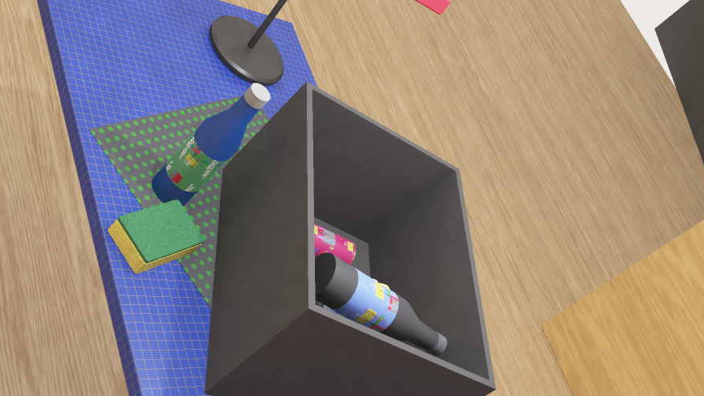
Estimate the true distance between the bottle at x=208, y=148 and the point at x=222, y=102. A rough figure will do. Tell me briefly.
About 0.3 m, straight-line.
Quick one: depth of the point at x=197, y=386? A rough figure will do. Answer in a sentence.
I'd say 1.2 m.
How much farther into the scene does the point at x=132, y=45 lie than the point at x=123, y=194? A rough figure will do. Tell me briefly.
Approximately 0.2 m.
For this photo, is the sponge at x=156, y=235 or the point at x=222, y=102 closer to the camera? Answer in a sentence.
The sponge at x=156, y=235 is closest.
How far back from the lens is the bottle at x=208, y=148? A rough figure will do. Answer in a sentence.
The camera is 1.2 m from the bottle at x=208, y=148.
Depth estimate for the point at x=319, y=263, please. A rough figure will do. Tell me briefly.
Roughly 1.2 m.
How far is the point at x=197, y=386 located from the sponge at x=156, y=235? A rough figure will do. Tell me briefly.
Close to 0.2 m.
